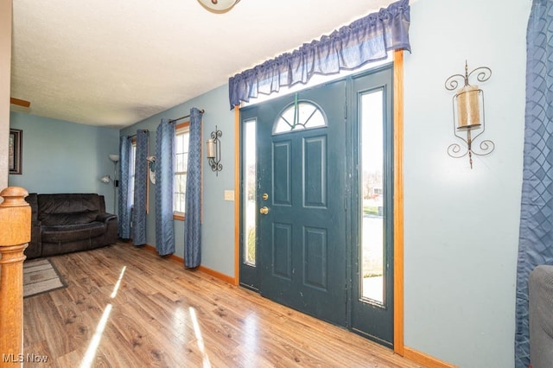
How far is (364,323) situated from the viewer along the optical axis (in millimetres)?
1867

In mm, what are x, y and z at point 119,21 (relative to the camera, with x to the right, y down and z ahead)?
(-1258, -1306, 1877)

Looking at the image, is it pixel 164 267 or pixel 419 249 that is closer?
pixel 419 249

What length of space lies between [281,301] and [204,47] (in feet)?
8.61

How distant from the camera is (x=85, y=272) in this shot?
3.22 meters

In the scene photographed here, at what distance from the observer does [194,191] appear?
10.7ft

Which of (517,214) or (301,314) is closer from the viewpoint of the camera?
(517,214)

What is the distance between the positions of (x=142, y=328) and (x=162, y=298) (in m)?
0.54

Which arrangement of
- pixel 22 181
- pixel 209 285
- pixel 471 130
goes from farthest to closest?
pixel 22 181, pixel 209 285, pixel 471 130

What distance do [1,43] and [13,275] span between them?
1342mm

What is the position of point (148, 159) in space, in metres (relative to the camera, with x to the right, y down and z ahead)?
(-2.35, -0.45, 4.28)

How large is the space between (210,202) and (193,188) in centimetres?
33

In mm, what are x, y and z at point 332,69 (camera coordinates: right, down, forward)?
(472, -969, 1980)

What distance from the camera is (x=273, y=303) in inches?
95.4

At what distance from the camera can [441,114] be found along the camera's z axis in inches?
61.4

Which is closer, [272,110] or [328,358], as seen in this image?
[328,358]

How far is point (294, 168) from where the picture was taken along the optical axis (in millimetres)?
2289

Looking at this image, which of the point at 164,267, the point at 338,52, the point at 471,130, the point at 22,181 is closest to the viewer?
the point at 471,130

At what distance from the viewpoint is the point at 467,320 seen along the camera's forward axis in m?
1.46

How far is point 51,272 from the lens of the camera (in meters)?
3.19

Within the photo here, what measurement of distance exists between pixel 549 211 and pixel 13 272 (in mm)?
2165

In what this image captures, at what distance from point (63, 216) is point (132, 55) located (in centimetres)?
379

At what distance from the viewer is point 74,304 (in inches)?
92.4
